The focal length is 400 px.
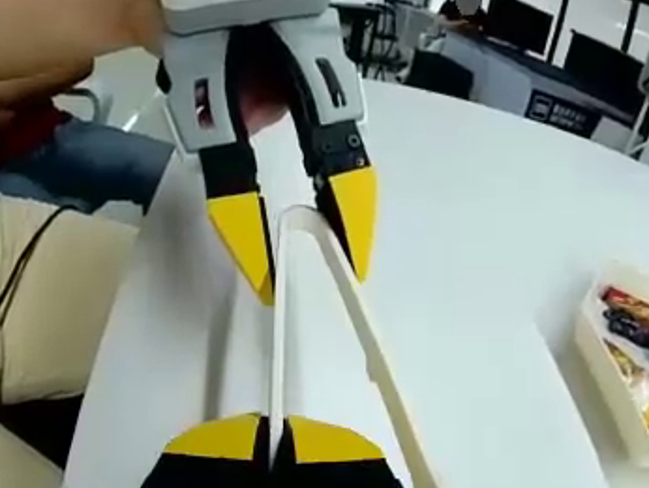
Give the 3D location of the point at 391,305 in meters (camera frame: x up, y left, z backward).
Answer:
(-0.037, -0.041, -0.239)

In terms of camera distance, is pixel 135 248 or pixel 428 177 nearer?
pixel 135 248

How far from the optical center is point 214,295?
0.707ft

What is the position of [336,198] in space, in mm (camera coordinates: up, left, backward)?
(19, -5, -163)

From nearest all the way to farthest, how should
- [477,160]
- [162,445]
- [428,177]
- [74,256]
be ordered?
1. [162,445]
2. [74,256]
3. [428,177]
4. [477,160]

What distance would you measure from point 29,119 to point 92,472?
0.68 metres

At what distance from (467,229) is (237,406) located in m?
0.24

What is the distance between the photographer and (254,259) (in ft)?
0.51

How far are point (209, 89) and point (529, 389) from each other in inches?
9.41

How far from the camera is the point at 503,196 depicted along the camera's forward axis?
0.40 m

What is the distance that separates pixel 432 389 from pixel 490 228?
0.633 ft

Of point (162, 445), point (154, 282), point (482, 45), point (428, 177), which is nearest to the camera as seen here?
point (162, 445)

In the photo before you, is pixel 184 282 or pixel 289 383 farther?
pixel 184 282

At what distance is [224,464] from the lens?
0.08m

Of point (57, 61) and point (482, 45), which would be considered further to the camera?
point (482, 45)

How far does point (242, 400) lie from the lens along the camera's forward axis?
17.0 cm

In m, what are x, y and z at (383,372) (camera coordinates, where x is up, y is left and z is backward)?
(-0.045, -0.022, -0.134)

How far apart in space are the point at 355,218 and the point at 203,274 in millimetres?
108

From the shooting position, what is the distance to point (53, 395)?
27.7cm

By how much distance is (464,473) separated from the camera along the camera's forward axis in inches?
6.26

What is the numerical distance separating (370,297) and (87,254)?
0.26 metres

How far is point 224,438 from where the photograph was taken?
91 millimetres

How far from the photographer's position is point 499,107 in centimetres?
216.6
